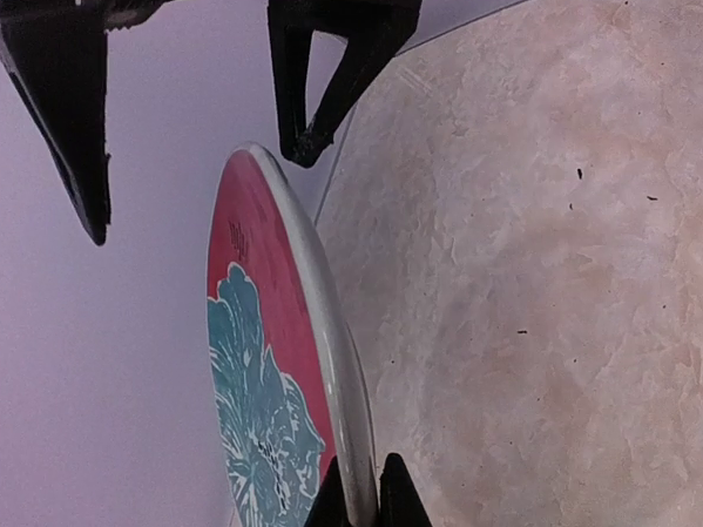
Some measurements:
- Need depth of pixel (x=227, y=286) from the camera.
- roughly 0.222 m
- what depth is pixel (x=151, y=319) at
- roughly 0.498 m
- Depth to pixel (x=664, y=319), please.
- roughly 0.202 m
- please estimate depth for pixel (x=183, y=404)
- roughly 0.521 m
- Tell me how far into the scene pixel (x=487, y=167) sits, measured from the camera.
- roughly 0.365 m
